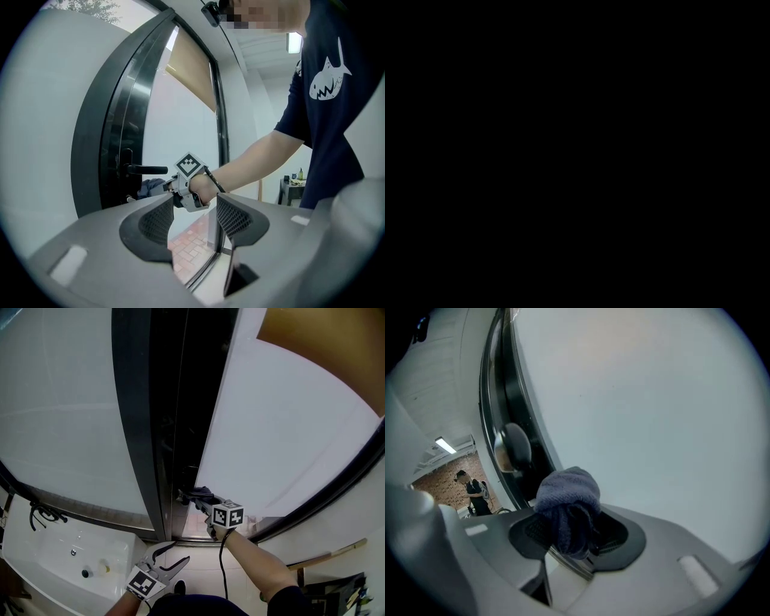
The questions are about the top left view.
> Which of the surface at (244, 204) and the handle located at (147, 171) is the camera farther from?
I think the handle located at (147, 171).
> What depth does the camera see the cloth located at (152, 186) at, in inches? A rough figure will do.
It's roughly 10 in from the lens.
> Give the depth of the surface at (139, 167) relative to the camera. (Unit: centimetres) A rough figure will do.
I'd estimate 22 cm.
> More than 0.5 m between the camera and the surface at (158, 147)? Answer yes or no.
No.
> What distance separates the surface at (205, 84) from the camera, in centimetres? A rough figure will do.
About 67 cm from the camera.
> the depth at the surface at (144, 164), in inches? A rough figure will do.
Depth: 11 in.
